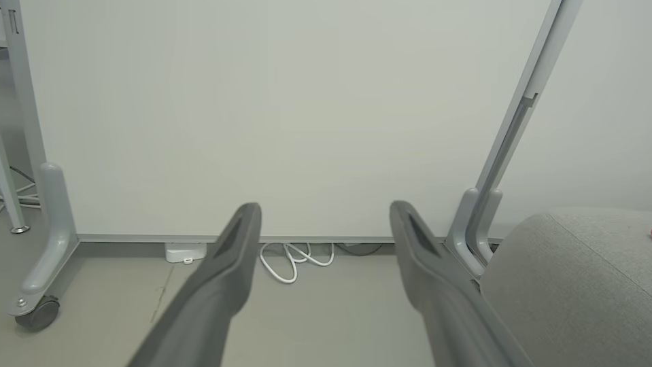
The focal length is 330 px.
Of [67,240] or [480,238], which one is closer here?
[67,240]

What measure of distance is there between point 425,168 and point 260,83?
43.9 cm

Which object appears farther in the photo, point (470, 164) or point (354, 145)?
point (470, 164)

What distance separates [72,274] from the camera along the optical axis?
72.4 cm

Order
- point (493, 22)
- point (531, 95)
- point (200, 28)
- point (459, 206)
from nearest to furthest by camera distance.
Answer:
point (200, 28) → point (493, 22) → point (531, 95) → point (459, 206)

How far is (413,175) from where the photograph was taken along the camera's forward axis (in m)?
0.813

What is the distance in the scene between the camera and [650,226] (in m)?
0.536

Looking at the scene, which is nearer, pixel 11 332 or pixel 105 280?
pixel 11 332

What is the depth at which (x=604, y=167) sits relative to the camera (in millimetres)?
907

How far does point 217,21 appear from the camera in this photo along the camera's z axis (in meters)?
0.582

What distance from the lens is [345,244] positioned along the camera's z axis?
0.964m

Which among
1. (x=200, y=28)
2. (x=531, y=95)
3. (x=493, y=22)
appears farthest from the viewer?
(x=531, y=95)

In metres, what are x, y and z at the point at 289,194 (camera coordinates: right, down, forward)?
(-0.082, 0.025, 0.776)

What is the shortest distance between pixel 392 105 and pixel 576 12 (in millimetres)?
445

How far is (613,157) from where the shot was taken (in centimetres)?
89.0

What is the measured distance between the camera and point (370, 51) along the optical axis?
65.3cm

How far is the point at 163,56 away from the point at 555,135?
0.922m

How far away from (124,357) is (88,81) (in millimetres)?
491

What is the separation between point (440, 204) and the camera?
0.877 meters

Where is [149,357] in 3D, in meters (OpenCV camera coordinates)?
(-0.033, 0.033, 0.062)

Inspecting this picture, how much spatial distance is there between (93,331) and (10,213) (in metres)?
0.432

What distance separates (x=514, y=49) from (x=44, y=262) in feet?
3.472

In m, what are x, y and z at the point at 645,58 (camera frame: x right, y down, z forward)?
(0.780, -0.308, 0.750)
